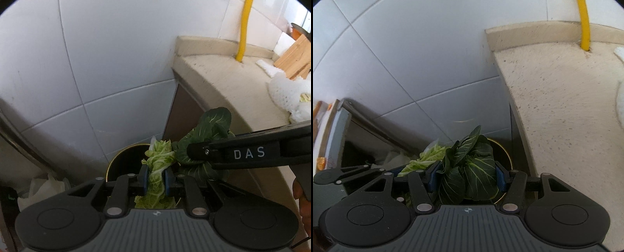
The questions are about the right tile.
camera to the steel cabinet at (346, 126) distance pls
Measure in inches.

10.1

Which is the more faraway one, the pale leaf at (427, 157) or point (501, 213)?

pale leaf at (427, 157)

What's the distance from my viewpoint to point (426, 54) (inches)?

9.0

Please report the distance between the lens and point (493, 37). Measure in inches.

7.8

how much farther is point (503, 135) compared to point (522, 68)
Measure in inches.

13.7

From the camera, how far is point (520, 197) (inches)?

2.5

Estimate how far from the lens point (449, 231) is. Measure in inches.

1.7

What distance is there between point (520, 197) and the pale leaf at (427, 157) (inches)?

5.3

